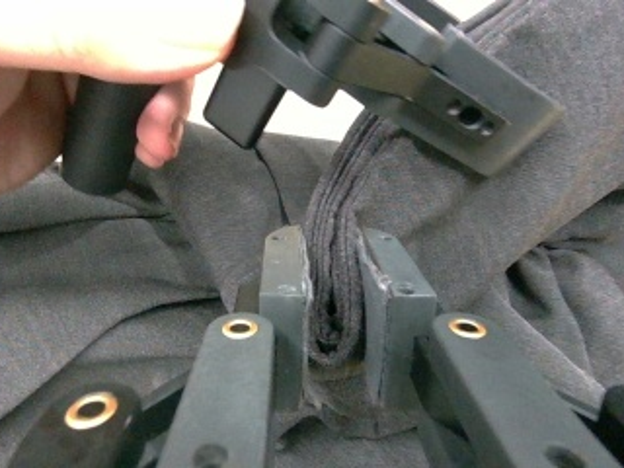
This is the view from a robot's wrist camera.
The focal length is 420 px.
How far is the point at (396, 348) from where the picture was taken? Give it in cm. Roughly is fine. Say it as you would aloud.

Eight centimetres

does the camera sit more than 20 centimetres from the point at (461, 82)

No

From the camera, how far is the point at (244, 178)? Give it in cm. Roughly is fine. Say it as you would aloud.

Fifteen centimetres

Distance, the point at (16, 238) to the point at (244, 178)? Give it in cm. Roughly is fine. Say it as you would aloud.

Ten centimetres

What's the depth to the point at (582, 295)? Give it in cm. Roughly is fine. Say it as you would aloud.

Seventeen centimetres

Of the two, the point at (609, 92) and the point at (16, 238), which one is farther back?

The point at (16, 238)

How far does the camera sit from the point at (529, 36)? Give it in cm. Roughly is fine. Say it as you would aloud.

Ten centimetres

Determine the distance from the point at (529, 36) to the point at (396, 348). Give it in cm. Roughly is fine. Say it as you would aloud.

Eight centimetres

